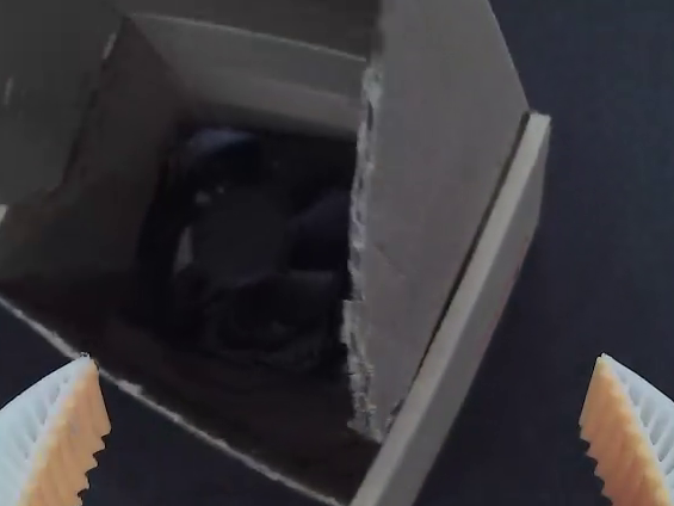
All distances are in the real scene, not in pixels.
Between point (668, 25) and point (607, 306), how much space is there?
16.5 centimetres

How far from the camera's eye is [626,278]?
253 millimetres

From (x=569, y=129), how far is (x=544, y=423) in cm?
13.4

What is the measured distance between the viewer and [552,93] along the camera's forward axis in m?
0.292

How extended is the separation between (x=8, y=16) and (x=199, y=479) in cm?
20.7

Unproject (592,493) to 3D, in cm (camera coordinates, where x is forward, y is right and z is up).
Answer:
(22.6, 10.1, -9.4)

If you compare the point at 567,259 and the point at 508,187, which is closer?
the point at 508,187

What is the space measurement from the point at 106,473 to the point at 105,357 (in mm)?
81

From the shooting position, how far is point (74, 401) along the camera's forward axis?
0.112 metres

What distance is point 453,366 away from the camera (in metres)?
0.183

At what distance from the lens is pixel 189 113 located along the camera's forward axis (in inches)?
12.12

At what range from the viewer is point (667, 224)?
0.256m

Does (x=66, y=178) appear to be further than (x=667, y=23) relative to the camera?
No

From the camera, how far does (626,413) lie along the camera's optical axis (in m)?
0.106

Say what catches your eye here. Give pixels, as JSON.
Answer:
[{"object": "cardboard box", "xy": [424, 155]}]

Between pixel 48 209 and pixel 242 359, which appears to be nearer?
pixel 48 209

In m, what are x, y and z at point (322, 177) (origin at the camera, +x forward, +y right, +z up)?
(0.284, -0.006, 0.033)

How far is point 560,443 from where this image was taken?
0.237 metres
